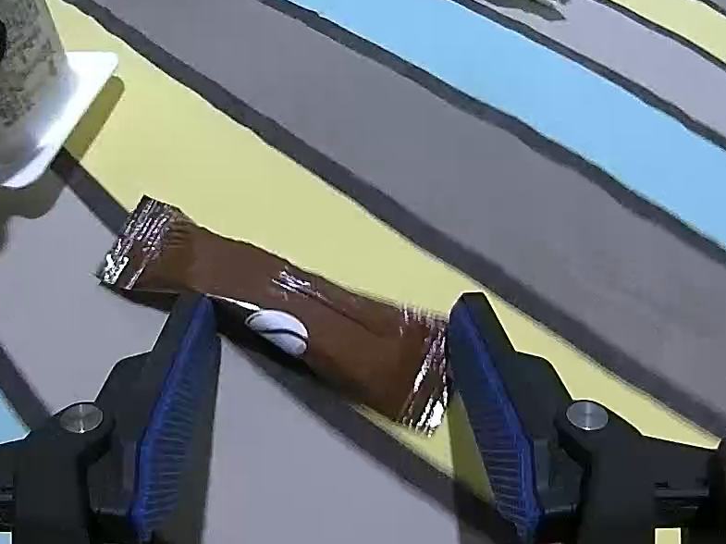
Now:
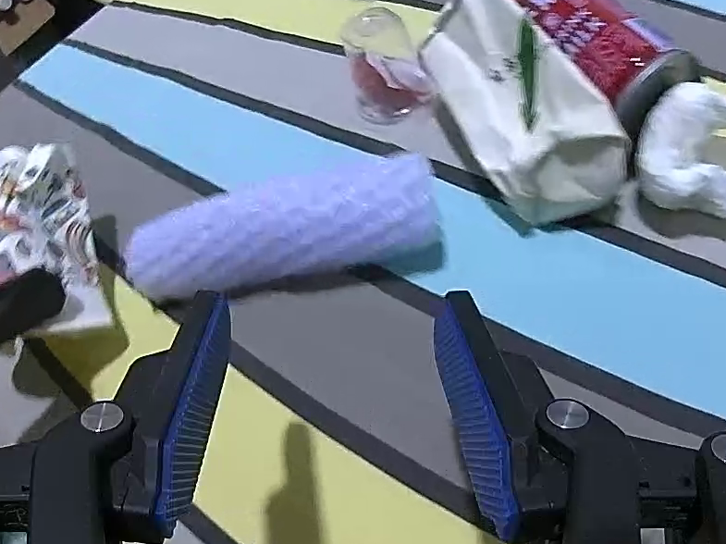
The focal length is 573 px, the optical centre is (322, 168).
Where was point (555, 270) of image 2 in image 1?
[389, 1]
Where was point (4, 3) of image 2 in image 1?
out of view
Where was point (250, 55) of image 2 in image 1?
out of view
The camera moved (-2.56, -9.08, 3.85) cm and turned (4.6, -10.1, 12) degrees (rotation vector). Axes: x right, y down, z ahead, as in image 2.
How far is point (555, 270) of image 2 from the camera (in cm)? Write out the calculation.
Match in image 1: (389, 1)
Lens distortion: too large to triangulate
Depth by eye ≈ 17.8 cm
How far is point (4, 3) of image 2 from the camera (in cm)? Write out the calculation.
Match in image 1: out of view, so can't triangulate
Depth by eye ≈ 100.4 cm
